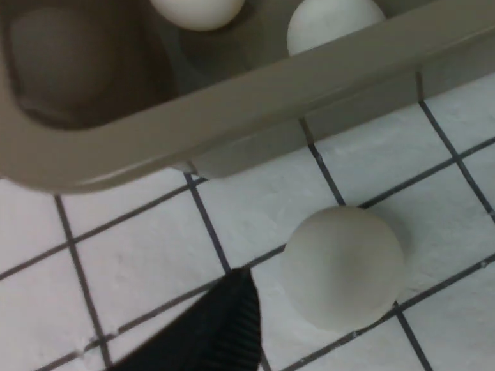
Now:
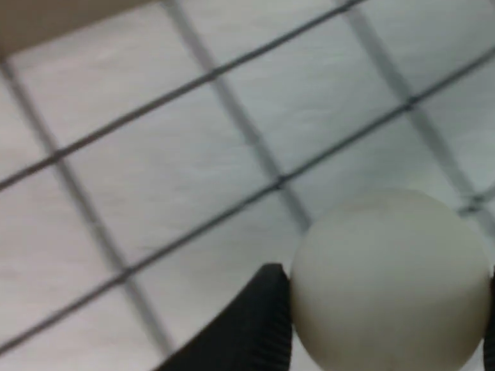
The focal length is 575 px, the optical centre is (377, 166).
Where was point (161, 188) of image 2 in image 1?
[416, 243]
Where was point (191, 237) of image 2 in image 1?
[438, 284]
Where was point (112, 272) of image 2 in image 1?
[381, 305]
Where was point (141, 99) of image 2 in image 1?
[402, 176]
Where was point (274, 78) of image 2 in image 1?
out of view
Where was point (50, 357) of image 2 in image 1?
[337, 365]
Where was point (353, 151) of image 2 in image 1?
out of view
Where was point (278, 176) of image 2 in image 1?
out of view
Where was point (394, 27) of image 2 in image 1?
out of view
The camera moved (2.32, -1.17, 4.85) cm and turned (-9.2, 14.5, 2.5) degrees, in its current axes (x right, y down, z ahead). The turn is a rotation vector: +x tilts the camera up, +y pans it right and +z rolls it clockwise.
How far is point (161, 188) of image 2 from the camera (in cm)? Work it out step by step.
Same point in image 1: (416, 243)
Lens distortion: small
Corrected for the turn = (416, 243) rotated by (9.2, -14.5, -2.5) degrees = (271, 152)
Parallax in x = 271 - 161 = 110 px
Pixels from centre = 271 - 377 = -106 px
Depth = (focal length × move right - pixels from centre × move ahead) / parallax = (575 × 2.32 - (-106) × 4.85) / 110 = (1334 - (-514.1)) / 110 = 1848.1 / 110 = 16.8 cm
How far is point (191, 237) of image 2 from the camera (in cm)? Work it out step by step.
Same point in image 1: (438, 284)
Lens distortion: small
Corrected for the turn = (438, 284) rotated by (9.2, -14.5, -2.5) degrees = (295, 190)
Parallax in x = 295 - 191 = 104 px
Pixels from centre = 295 - 377 = -82 px
Depth = (focal length × move right - pixels from centre × move ahead) / parallax = (575 × 2.32 - (-82) × 4.85) / 104 = (1334 - (-397.7)) / 104 = 1731.7 / 104 = 16.7 cm
